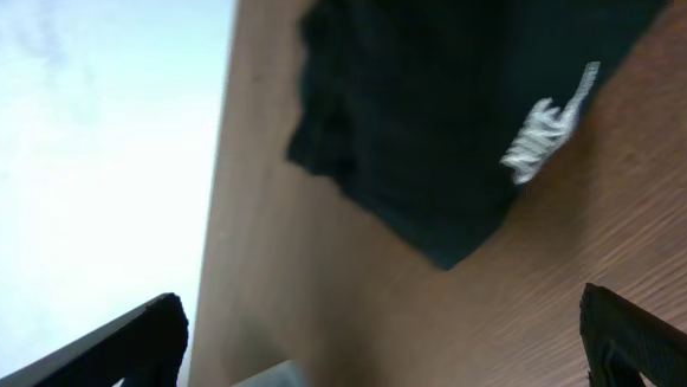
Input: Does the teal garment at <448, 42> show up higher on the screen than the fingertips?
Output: Yes.
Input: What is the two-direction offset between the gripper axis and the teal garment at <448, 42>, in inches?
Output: Go 1.2 inches to the right and 2.2 inches up.
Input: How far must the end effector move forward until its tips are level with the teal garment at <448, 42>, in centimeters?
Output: 7.6 centimeters forward.
